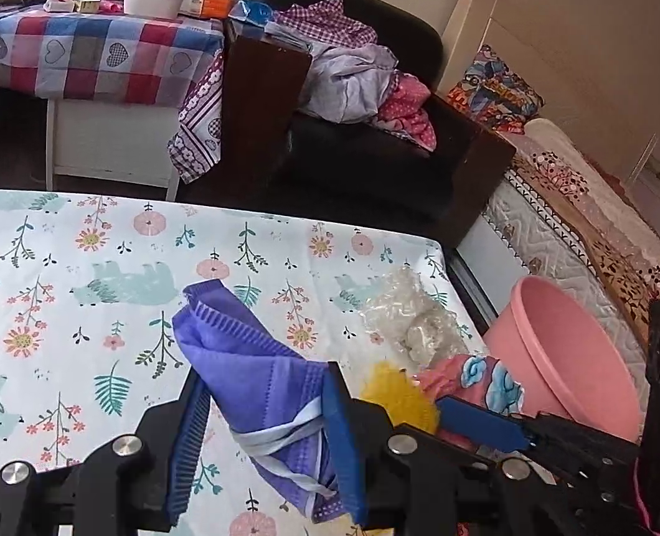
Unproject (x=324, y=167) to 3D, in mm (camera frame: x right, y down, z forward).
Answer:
(-9, -252, 948)

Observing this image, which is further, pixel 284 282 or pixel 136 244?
pixel 284 282

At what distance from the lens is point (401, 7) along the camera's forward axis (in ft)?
4.451

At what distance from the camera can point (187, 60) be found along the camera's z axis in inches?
28.69

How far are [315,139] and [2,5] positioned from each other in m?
0.986

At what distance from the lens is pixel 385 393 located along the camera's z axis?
0.628 feet

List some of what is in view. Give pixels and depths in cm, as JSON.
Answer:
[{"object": "white bowl", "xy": [153, 0], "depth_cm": 73.9}, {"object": "checked cloth", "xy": [33, 55], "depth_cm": 56.0}, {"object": "folded purple face mask", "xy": [251, 360], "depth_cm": 10.8}]

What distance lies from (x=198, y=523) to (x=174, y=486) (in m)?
0.102

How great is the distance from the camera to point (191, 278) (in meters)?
0.243

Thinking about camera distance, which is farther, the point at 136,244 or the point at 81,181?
the point at 81,181

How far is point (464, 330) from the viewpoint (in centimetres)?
32.1

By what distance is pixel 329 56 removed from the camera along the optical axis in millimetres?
1086

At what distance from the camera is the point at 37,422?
0.431 feet

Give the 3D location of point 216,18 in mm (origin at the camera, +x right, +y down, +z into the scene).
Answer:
(-323, -795, 988)

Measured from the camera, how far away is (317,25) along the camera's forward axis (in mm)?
1116

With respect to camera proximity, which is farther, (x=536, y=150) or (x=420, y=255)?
(x=536, y=150)

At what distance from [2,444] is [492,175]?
1306 millimetres

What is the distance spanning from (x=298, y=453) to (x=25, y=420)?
0.135 m
